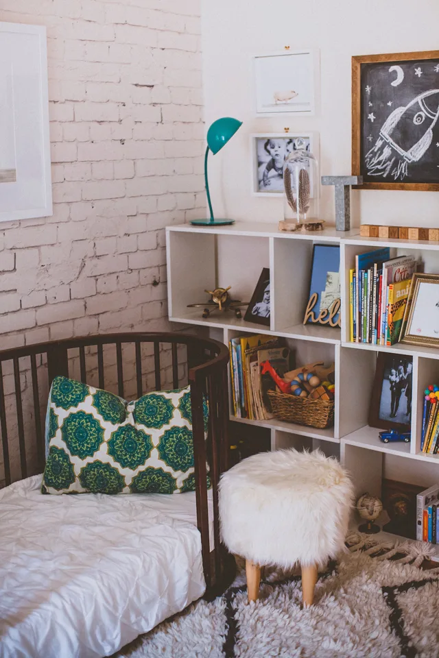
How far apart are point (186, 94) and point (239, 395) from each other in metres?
1.19

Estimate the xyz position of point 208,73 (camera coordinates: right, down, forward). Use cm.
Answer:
(-4, -101, 312)

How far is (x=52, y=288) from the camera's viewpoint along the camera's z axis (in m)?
2.66

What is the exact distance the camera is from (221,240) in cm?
321

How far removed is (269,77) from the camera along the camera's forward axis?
291 cm

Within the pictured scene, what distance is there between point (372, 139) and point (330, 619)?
1548 millimetres

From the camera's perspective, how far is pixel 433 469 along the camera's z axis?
2791mm

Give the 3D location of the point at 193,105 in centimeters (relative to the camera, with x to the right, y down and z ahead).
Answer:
(-10, -88, 311)

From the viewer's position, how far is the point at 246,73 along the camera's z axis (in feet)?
9.78

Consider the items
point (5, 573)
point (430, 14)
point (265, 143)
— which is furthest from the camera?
point (265, 143)

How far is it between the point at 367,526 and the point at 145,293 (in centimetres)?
118

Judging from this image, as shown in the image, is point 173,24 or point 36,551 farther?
point 173,24

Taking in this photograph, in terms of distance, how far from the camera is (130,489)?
2.40m

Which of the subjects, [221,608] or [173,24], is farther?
[173,24]

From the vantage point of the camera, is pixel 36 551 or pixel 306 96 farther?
pixel 306 96

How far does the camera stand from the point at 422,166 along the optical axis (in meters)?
2.58

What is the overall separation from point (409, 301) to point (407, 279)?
93 mm

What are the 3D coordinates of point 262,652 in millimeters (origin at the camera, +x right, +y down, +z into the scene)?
(113, 849, 2062)

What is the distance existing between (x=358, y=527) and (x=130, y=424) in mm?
937

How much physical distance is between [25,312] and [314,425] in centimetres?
106

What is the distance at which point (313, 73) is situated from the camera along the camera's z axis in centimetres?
278

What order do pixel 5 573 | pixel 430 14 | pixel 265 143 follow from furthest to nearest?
1. pixel 265 143
2. pixel 430 14
3. pixel 5 573

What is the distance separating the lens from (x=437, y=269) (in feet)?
8.64
